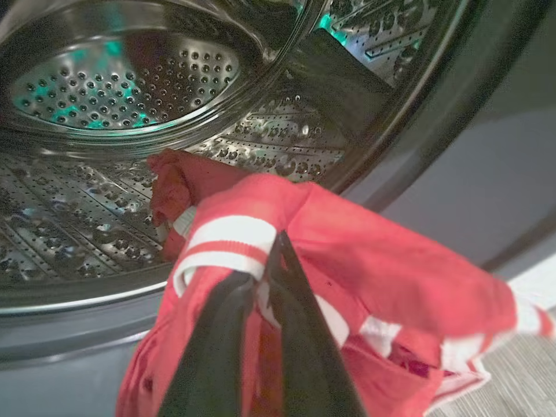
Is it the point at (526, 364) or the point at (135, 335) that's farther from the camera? the point at (526, 364)
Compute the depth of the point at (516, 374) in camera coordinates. around 0.407 m
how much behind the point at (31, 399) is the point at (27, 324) around 0.024 m
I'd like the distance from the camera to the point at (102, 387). around 0.152 m
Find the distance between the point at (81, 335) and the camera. around 0.167 m
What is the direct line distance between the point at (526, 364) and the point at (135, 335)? around 0.531 m
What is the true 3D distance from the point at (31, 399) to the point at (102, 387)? around 0.033 m
